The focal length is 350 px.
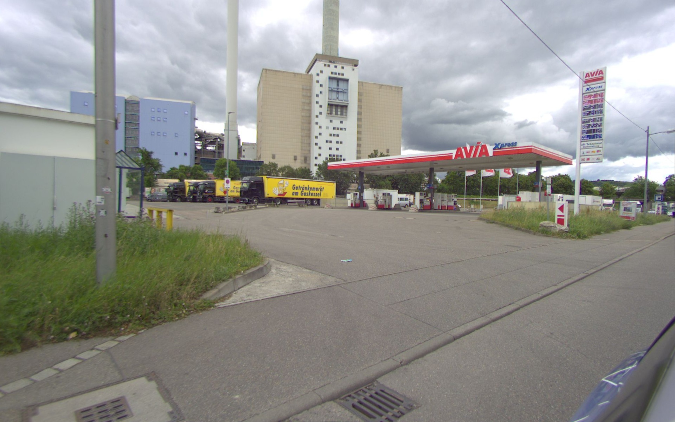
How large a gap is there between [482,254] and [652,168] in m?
31.7

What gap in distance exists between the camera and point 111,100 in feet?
13.4

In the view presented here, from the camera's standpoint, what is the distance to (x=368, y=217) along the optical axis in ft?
80.7

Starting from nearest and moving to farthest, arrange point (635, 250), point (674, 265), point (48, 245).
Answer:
point (48, 245)
point (674, 265)
point (635, 250)

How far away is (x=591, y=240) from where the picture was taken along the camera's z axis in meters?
14.1

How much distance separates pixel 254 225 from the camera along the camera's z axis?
59.8 ft

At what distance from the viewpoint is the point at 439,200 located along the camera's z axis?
38.3 m

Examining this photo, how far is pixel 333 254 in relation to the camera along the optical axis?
893cm

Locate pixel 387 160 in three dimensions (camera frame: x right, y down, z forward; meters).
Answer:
(5.63, -4.66, 36.33)

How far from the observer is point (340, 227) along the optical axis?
17992mm

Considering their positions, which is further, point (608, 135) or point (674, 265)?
point (608, 135)

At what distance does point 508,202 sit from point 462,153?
656 cm

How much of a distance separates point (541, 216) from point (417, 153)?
53.3 feet

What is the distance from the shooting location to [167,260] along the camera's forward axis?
516 cm

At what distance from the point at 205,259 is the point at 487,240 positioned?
35.8 feet

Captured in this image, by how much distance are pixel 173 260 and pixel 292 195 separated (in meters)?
47.6

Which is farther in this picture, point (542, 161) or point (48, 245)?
point (542, 161)

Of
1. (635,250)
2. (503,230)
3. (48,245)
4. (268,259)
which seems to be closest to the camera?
(48,245)

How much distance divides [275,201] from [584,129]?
37.2 metres

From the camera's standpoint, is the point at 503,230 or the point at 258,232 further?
the point at 503,230

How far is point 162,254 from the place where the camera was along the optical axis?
5.13 meters

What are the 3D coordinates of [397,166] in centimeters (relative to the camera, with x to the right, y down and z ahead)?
(739, -451, 4024)

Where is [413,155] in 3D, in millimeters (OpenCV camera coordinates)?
(7807, -4773, 33787)
